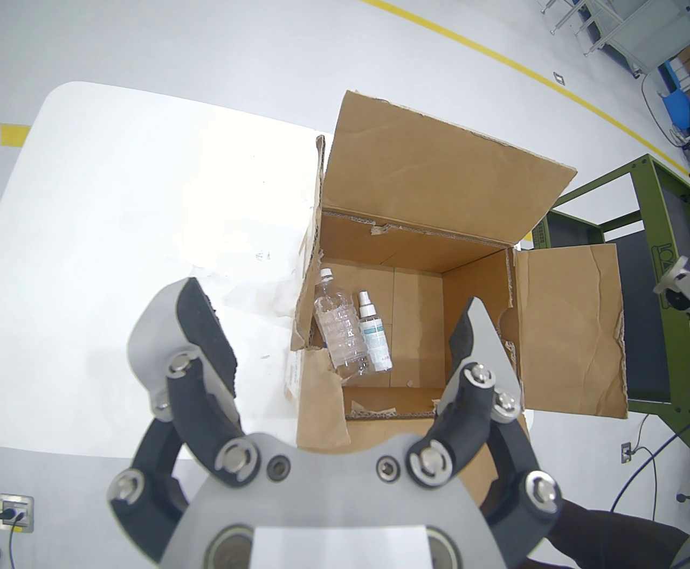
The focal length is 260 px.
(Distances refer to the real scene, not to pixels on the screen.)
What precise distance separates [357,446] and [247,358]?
8.78 inches

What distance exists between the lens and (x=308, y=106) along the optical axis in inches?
49.31

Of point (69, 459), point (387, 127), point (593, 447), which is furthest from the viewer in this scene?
point (593, 447)

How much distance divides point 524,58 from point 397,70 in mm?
1431

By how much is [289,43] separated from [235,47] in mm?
288

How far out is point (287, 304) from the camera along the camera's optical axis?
43.5 cm

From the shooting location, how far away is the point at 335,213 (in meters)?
0.320

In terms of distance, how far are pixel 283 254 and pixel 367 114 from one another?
0.871ft

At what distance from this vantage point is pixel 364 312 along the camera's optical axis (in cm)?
44.1

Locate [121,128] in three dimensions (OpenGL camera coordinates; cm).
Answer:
(-36.7, 27.1, -41.0)

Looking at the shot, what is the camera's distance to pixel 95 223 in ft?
1.232

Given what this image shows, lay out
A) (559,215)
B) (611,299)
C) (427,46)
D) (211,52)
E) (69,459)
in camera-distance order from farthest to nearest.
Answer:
(427,46) > (211,52) > (559,215) > (69,459) > (611,299)

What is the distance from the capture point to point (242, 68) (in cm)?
118.6

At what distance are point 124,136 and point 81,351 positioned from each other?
35.4cm

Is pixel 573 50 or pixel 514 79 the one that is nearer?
pixel 514 79

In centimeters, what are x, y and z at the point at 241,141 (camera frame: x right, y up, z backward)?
(-17.4, 27.0, -46.4)

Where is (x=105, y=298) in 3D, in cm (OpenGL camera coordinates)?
(-34.0, -1.5, -36.3)

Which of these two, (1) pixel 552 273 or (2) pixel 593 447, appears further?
(2) pixel 593 447

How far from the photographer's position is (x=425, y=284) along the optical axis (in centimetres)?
51.1

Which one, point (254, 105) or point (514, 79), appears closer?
point (254, 105)

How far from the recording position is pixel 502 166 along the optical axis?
28.4 centimetres

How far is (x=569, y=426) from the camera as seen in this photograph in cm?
131.7

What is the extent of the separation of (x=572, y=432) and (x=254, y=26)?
9.094 ft
